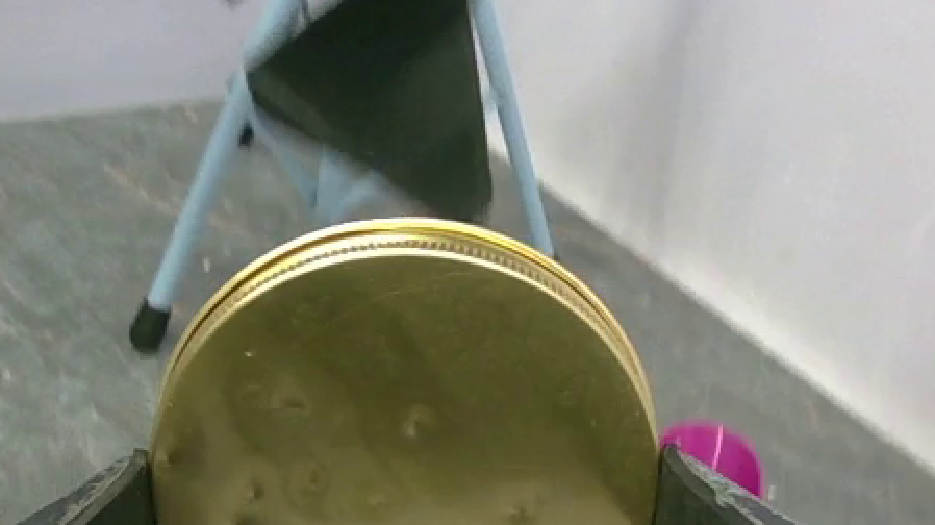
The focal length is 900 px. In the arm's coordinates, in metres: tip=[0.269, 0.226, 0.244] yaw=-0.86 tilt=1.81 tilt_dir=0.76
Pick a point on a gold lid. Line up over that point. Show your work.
Gold lid: at (407, 421)
Where the gripper would land: (408, 472)
Gap right in the image ≈ -0.003 m
Gap up in the image ≈ -0.002 m
Image right, in the arm's axes = (cos(yaw), sin(yaw)) = (cos(-0.86), sin(-0.86)) = (0.652, -0.758)
Image up, in the arm's axes = (-sin(yaw), cos(yaw)) = (0.758, 0.652)
Move = gap right × image right + gap up × image up = -0.003 × (0.652, -0.758) + (-0.002) × (0.758, 0.652) = (-0.003, 0.001) m
Goal = tip + move = (0.269, 0.226) + (-0.003, 0.001) = (0.266, 0.227) m
Distance to move = √((-0.003)² + 0.001²) = 0.003 m
Lined up before moving (within 0.02 m)? 0.003 < 0.02, so yes
